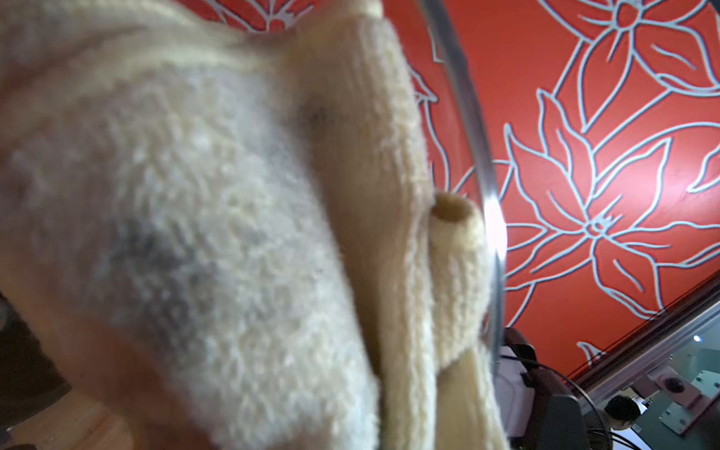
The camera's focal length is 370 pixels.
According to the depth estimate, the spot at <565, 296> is 619 mm from the camera.
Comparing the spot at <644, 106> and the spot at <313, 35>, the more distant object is the spot at <644, 106>.
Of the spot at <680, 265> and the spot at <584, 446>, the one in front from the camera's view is the spot at <584, 446>.
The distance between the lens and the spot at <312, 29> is 64 mm.
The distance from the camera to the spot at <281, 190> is 60 mm.
